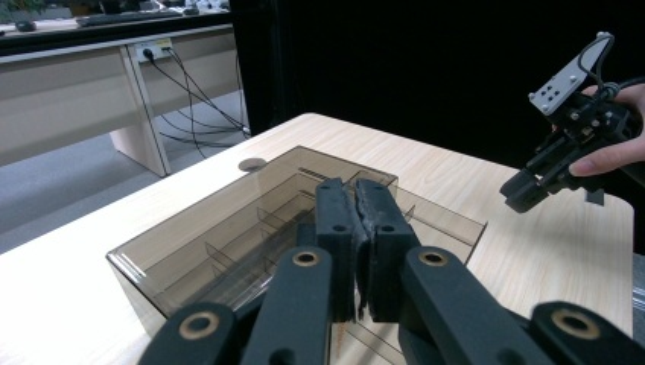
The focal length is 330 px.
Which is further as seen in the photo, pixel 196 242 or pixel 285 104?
pixel 285 104

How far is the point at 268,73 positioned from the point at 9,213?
4.430 feet

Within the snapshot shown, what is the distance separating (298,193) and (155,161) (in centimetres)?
154.6

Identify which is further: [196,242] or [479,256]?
[479,256]

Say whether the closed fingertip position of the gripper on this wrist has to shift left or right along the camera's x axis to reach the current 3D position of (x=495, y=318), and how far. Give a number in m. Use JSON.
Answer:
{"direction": "right", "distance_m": 0.018}

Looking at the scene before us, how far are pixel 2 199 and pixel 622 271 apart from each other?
7.408 feet

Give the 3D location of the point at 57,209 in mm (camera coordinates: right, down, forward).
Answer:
(-1246, 123, 1535)

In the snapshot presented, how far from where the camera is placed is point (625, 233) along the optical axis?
418 millimetres

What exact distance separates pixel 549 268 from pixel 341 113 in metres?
1.060

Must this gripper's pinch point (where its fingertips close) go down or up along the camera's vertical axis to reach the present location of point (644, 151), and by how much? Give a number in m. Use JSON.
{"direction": "up", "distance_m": 0.036}

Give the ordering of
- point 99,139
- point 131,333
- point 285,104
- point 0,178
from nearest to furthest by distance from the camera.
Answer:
1. point 131,333
2. point 285,104
3. point 0,178
4. point 99,139

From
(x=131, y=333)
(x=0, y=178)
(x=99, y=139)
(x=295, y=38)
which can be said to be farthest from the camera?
(x=99, y=139)

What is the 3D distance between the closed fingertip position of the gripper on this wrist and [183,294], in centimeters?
27.3

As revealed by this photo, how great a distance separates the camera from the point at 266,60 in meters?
1.440

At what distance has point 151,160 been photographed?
1746 mm

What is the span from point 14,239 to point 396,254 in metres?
1.836

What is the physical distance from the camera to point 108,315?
12.73 inches

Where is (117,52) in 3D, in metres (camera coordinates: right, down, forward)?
(-0.852, -0.543, 1.363)

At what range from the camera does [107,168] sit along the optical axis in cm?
184.3

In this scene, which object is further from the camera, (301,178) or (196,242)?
(301,178)

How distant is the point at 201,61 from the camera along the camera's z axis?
5.506 ft

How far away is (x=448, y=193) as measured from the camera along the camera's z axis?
0.498m

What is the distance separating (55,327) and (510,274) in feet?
1.532

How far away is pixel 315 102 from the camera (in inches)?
55.77

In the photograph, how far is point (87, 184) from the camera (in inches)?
67.16

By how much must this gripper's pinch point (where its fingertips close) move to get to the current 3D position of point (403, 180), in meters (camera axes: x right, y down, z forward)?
(0.121, -0.012, 0.418)

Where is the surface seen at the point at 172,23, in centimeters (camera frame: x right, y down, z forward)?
(-52.0, -55.2, 113.6)
